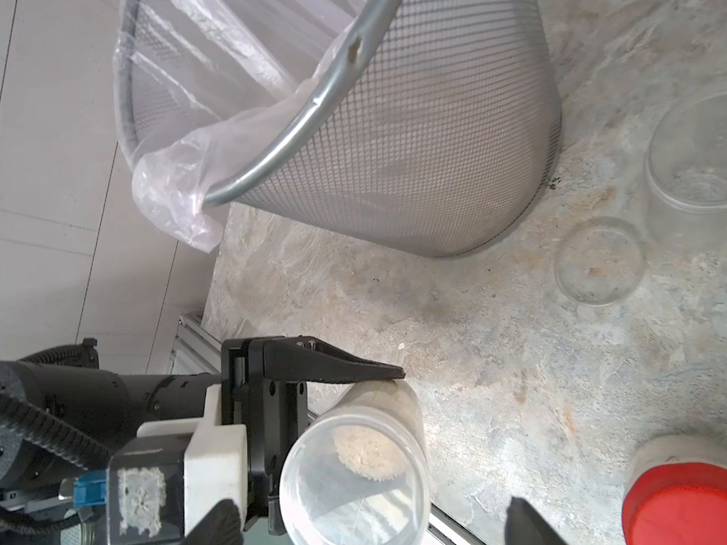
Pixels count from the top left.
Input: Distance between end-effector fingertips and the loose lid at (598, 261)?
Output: around 32.1 cm
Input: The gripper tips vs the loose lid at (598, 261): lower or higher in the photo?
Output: lower
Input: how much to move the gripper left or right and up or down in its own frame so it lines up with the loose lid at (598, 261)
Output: right by 20.1 cm, down by 3.1 cm
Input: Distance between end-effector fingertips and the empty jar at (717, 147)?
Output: around 25.5 cm
